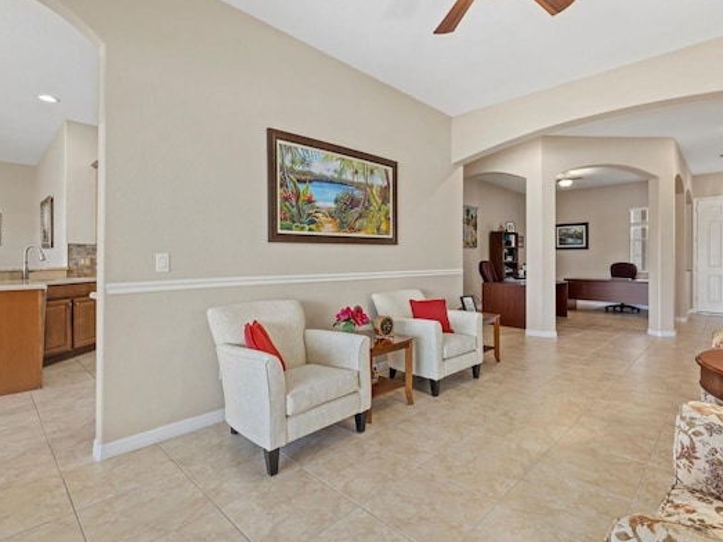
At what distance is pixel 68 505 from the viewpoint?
1848 mm

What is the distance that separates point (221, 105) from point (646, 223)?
8784 mm

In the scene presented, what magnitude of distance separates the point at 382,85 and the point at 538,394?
10.8ft

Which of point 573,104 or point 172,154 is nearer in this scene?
point 172,154

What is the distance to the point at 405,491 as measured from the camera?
190 cm

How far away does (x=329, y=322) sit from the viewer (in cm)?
346

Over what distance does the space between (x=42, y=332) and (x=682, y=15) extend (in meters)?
5.82

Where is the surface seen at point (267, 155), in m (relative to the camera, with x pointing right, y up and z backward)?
(-0.73, 0.90, -2.97)

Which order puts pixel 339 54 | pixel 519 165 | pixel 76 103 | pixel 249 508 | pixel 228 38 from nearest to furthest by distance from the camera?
pixel 249 508, pixel 228 38, pixel 339 54, pixel 76 103, pixel 519 165

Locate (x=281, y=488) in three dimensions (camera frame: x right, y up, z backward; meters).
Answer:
(-0.40, -1.10, -1.95)

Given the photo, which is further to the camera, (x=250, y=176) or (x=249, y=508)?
(x=250, y=176)

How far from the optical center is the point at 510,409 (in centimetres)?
288

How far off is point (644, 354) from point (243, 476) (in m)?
4.63

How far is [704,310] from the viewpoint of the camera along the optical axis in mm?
7253

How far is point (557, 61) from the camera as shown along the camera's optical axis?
133 inches

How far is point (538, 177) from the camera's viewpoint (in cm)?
542

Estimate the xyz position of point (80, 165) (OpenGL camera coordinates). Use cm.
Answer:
(-362, 137, -502)

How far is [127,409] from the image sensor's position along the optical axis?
236 cm

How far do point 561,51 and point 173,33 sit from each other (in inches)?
121

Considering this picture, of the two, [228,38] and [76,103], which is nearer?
[228,38]

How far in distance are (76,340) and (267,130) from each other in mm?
3553

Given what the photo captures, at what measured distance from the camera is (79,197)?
5007 mm

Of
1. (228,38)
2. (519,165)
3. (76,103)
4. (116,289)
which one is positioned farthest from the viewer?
(519,165)
